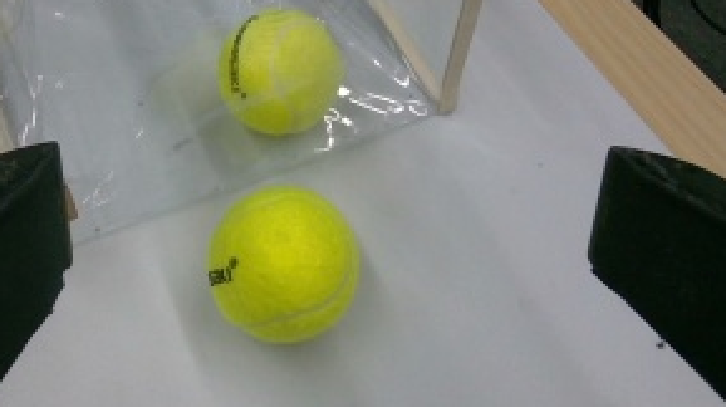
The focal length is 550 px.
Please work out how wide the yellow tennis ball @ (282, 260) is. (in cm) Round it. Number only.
6

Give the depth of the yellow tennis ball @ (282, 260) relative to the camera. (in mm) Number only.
210

